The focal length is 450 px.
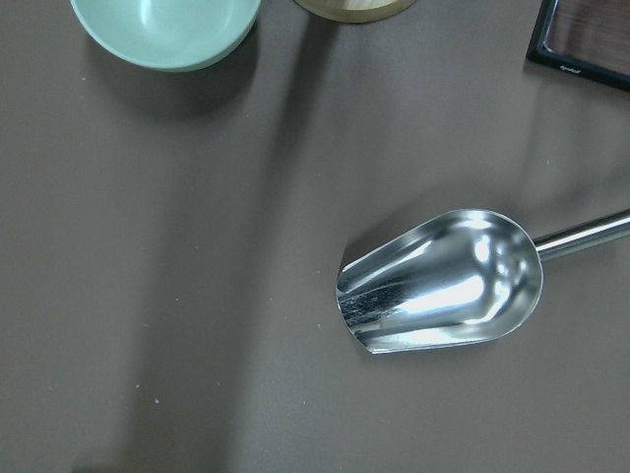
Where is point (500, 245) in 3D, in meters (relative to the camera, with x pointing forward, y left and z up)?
(0.337, -0.136, -0.008)

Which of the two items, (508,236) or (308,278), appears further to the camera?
(308,278)

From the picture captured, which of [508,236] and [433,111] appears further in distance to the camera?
[433,111]

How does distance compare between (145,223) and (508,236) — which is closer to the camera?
(508,236)

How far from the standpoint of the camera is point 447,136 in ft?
1.19

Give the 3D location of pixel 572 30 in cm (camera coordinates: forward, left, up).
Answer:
(35.4, -20.0, 16.0)

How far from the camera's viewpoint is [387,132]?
1.186 feet

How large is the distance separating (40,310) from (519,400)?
1.284 feet

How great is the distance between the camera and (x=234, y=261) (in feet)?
1.19

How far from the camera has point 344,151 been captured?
1.186 ft

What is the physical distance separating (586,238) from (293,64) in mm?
261

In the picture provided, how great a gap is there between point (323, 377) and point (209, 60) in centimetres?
25.3

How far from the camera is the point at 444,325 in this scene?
1.146ft

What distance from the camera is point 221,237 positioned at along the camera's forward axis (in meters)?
0.36

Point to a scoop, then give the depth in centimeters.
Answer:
[443, 280], 34.7 centimeters

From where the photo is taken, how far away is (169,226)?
0.36 metres

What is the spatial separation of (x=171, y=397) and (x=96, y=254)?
129 mm

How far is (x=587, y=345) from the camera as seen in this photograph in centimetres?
36.8
